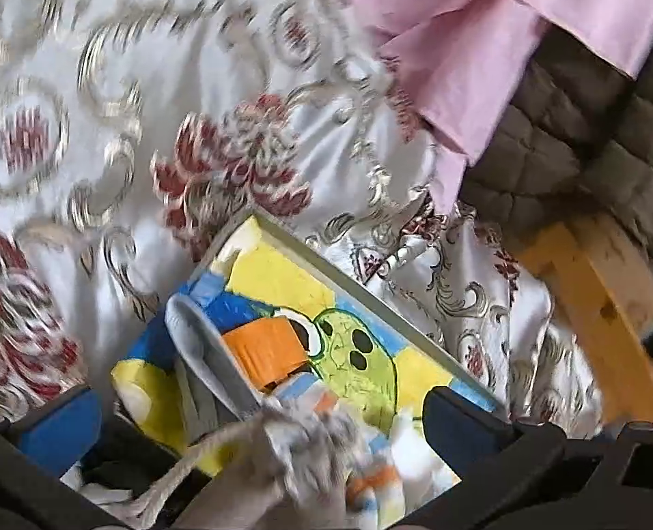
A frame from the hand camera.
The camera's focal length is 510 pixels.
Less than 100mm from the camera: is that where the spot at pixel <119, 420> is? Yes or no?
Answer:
no
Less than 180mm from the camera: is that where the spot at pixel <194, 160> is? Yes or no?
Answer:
no
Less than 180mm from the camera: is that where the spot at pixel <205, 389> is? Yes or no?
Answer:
no
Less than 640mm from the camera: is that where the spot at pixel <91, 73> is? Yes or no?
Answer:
yes
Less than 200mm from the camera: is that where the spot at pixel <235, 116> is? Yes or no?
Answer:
no
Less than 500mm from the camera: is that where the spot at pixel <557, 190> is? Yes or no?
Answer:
no
